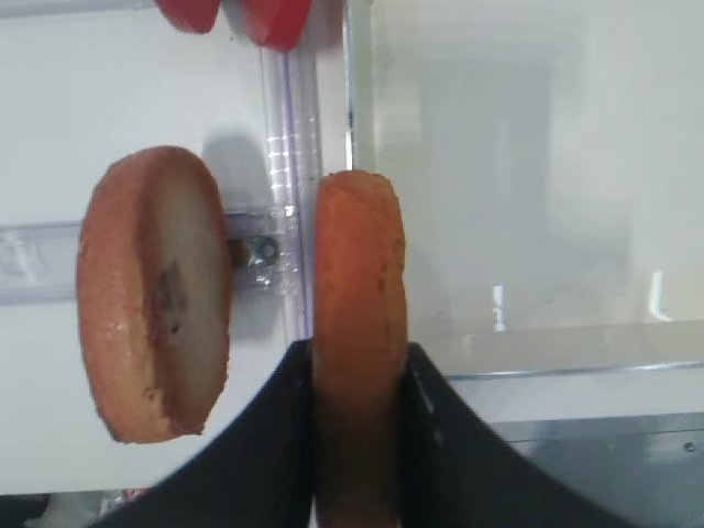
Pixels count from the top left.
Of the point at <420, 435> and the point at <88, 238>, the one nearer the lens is the point at <420, 435>.
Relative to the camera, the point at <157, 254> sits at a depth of 14.7 centimeters.
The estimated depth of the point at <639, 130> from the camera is 21.8 centimeters.
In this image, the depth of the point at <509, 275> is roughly 23.3 centimeters.
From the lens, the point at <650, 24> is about 20.7 centimeters away.
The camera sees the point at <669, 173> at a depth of 22.2 centimeters.
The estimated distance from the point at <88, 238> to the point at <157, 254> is 1.7 centimeters.
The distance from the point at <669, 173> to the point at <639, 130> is 2.2 centimeters.
